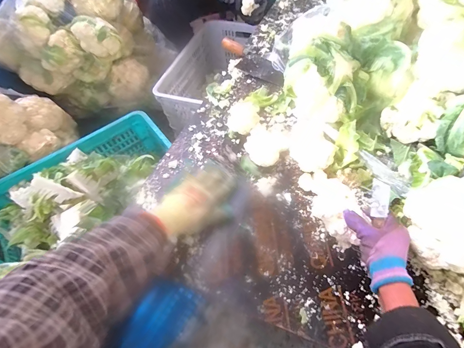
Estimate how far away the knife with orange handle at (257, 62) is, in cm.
84.0
